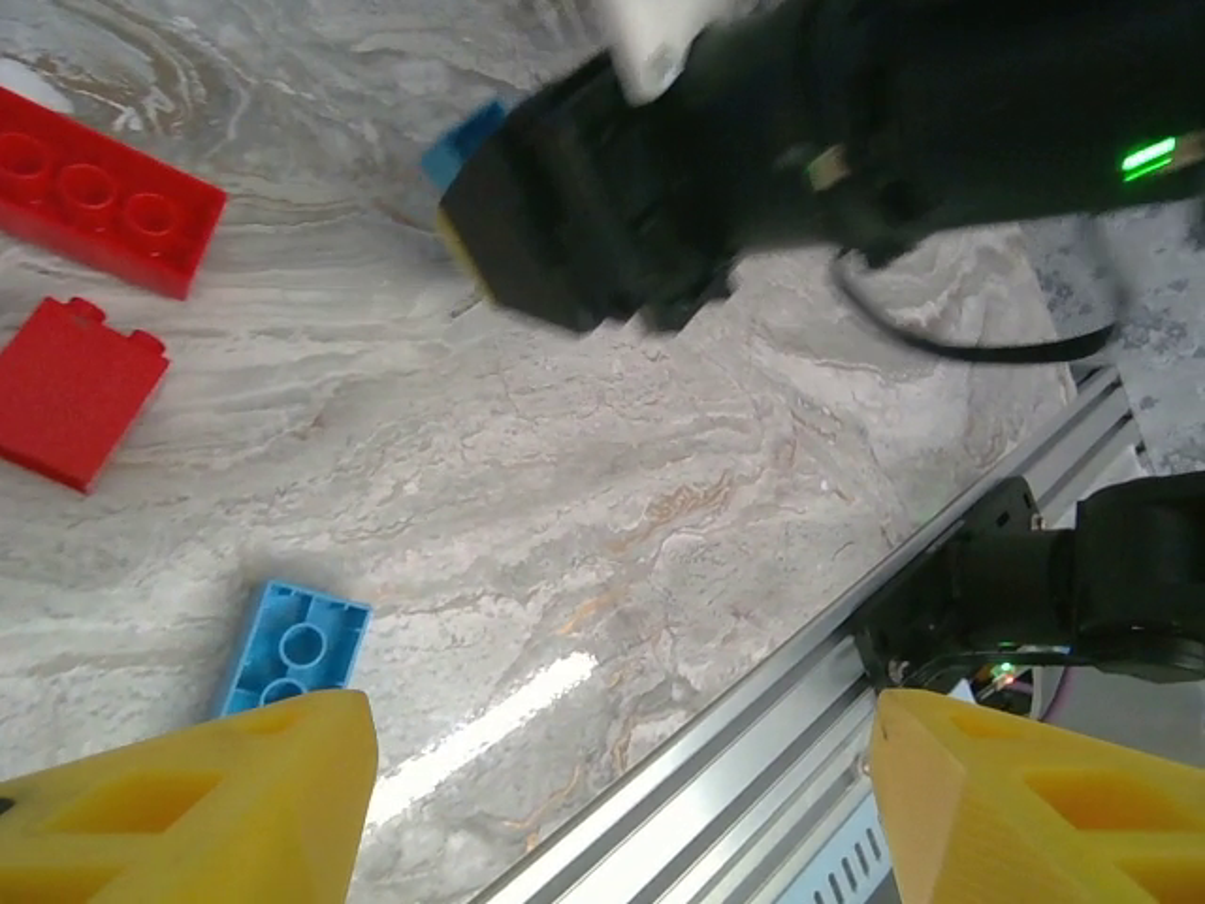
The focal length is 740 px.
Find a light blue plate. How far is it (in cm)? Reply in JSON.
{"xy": [294, 650], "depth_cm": 21.7}
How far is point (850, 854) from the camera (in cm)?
35.3
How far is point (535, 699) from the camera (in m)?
0.28
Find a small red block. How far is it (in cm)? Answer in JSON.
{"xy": [76, 387], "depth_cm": 18.6}
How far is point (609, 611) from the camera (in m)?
0.30
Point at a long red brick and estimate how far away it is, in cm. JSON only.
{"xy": [106, 189], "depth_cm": 20.5}
